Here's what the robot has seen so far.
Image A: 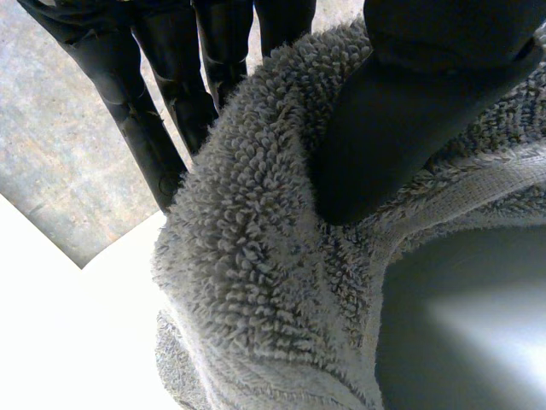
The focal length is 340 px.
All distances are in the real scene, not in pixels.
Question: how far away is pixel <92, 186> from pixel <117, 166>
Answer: 6.0 centimetres

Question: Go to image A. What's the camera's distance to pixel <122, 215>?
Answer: 66.6 centimetres

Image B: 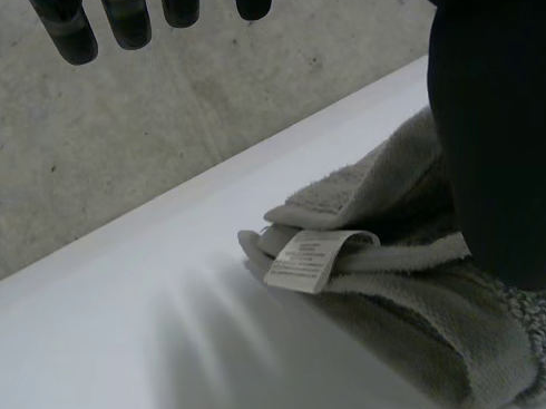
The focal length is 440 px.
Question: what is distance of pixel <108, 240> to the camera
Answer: 56.2 centimetres

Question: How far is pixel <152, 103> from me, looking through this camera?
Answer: 61.1 centimetres

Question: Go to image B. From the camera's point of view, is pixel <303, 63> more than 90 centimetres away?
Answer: No

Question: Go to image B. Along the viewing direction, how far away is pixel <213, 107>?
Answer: 64.5 centimetres

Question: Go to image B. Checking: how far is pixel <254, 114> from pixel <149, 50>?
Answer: 17.8 centimetres

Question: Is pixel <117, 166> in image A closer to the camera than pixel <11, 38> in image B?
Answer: No

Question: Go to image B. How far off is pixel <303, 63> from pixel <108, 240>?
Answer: 39.7 centimetres

